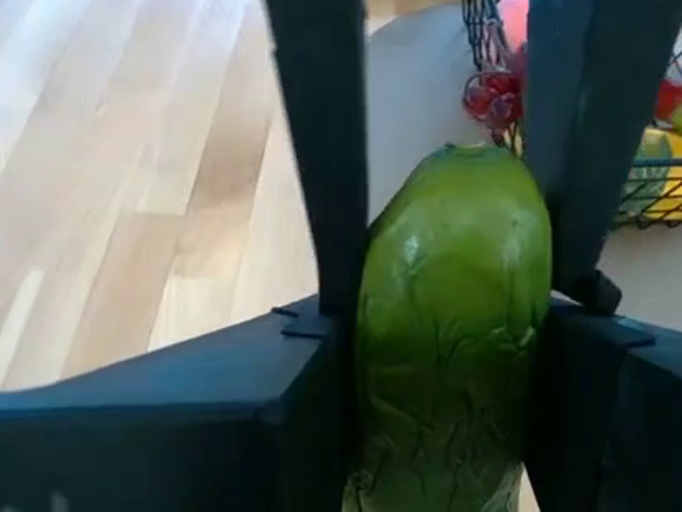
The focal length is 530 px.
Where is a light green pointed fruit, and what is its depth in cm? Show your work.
Pixel: (454, 299)
Edge pixels: (358, 319), (533, 345)
Span in pixels = sqrt((533 - 358)**2 + (345 - 319)**2) = 177 px
True span ~ 2.9 cm
Depth = focal length * true span / span in pixels = 530 * 2.9 / 177 = 8.7 cm
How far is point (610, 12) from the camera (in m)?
0.073
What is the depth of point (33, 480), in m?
0.036
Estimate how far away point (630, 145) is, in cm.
8.0
